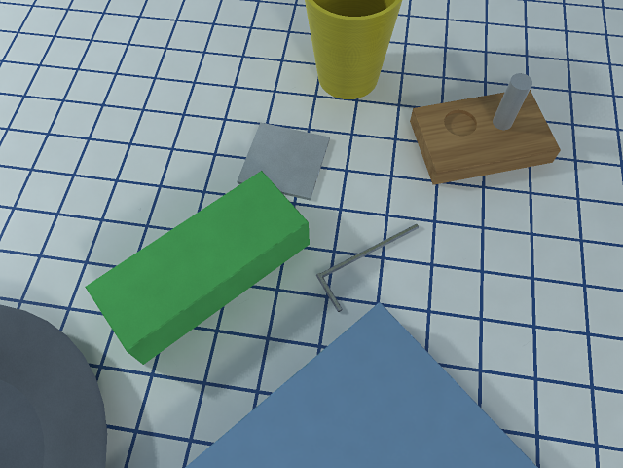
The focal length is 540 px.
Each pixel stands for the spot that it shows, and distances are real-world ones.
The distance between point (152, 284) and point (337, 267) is 125 mm.
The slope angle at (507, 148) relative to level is 0°.
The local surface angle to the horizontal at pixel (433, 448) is 0°.
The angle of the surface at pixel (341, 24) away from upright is 7°.
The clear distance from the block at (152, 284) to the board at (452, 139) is 106 mm.
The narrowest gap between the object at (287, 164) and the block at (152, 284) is 5 mm.
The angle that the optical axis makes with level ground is 63°.
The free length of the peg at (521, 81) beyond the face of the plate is 45 mm.
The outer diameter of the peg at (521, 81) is 15 mm.
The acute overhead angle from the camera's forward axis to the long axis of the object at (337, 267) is 63°.
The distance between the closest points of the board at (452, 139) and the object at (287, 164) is 68 mm.
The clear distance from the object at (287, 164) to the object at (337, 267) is 56 mm.
